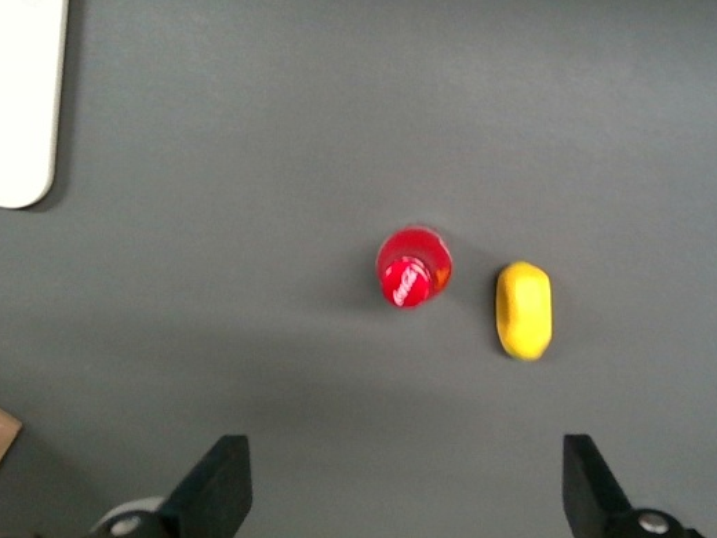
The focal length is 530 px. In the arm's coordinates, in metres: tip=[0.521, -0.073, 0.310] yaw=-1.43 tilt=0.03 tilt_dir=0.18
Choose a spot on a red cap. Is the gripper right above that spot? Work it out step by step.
Red cap: at (415, 268)
Going straight down, the gripper lands at: (425, 286)
Gap right in the picture ≈ -0.001 m
Gap up in the picture ≈ 0.036 m
Picture right, in the arm's axes = (cos(yaw), sin(yaw)) = (cos(-1.43), sin(-1.43)) = (0.140, -0.990)
Picture up, in the arm's axes = (-sin(yaw), cos(yaw)) = (0.990, 0.140)
Move = gap right * picture right + gap up * picture up = -0.001 * (0.140, -0.990) + 0.036 * (0.990, 0.140) = (0.035, 0.006) m
New position = tip + move = (0.521, -0.073) + (0.035, 0.006) = (0.556, -0.067) m
Length of the move = sqrt(0.035^2 + 0.006^2) = 0.036 m
Lined up (within 0.02 m)? 0.036 >= 0.02, so no
